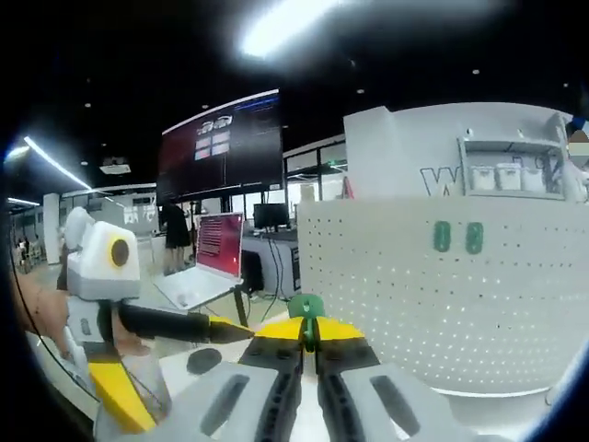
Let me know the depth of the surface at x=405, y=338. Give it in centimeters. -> It's about 27.5 centimeters away.
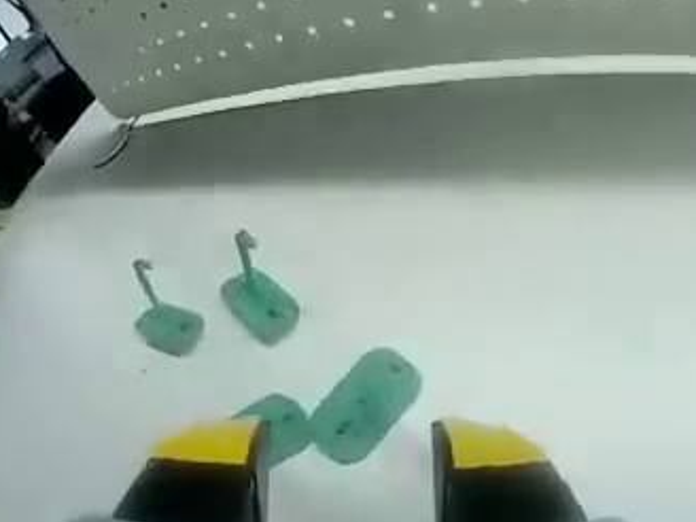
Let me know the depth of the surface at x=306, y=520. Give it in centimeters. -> It's about 14.4 centimeters away.
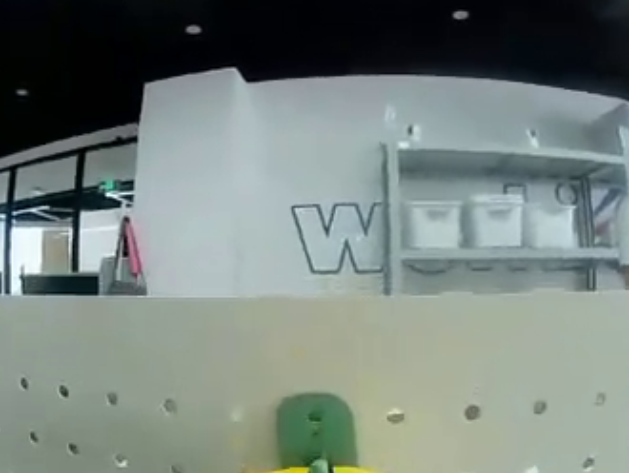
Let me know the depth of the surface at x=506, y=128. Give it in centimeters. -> It's about 257.3 centimeters away.
